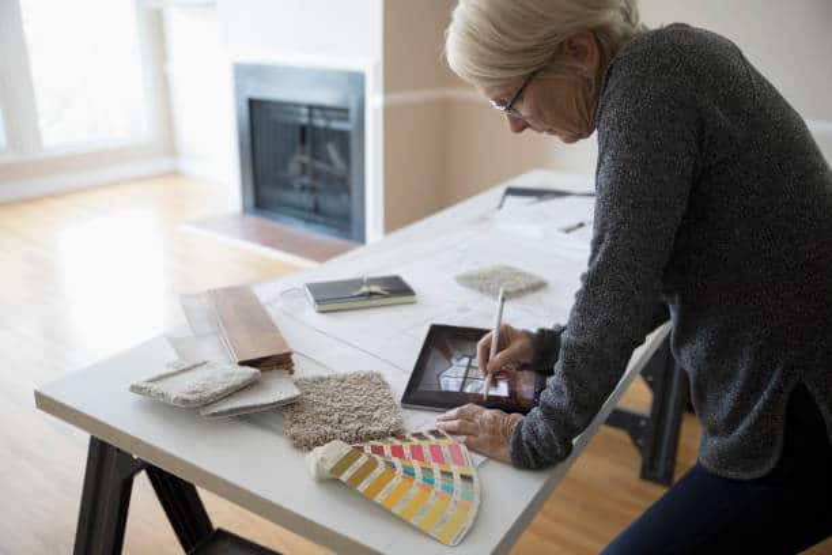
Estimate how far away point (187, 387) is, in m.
0.928
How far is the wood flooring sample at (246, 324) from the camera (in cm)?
107.5
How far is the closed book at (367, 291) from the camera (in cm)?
128.0
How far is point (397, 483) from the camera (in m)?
0.793
